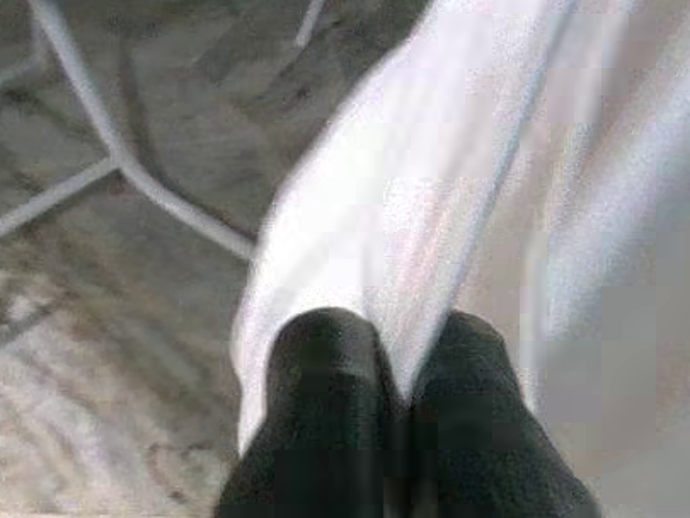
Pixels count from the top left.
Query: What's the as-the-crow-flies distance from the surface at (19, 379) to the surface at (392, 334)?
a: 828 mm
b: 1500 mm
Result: a: 828 mm
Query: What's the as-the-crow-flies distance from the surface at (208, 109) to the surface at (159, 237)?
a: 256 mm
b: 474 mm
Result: a: 256 mm
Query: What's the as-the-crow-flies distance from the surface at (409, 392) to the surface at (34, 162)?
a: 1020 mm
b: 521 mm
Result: a: 1020 mm
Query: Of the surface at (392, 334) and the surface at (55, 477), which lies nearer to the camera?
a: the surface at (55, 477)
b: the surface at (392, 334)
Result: b: the surface at (392, 334)
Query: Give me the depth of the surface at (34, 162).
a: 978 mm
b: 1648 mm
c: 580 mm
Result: a: 978 mm
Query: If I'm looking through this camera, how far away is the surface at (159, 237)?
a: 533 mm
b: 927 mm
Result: b: 927 mm
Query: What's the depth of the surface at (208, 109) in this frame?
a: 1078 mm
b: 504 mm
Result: a: 1078 mm
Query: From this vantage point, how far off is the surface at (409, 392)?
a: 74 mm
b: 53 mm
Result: a: 74 mm
